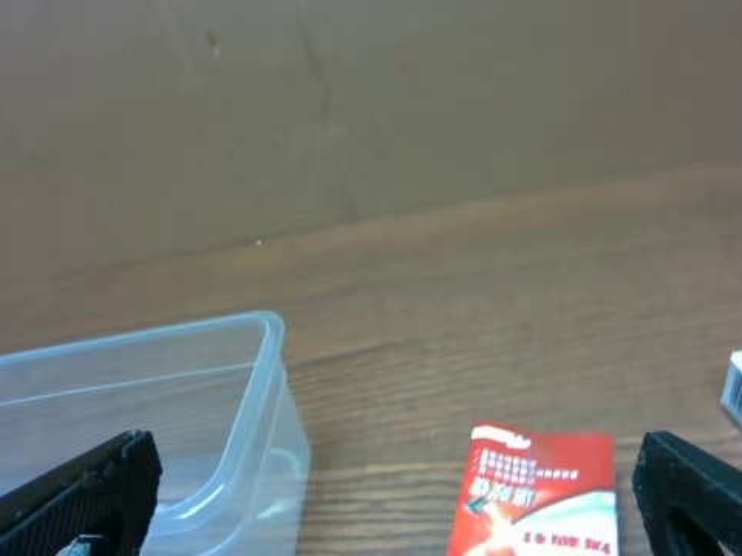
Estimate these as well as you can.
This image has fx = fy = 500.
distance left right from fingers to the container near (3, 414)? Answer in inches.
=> 10.5in left
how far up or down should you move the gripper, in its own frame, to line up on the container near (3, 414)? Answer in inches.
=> 6.2in down
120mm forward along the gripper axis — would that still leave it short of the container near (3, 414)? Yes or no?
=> Yes
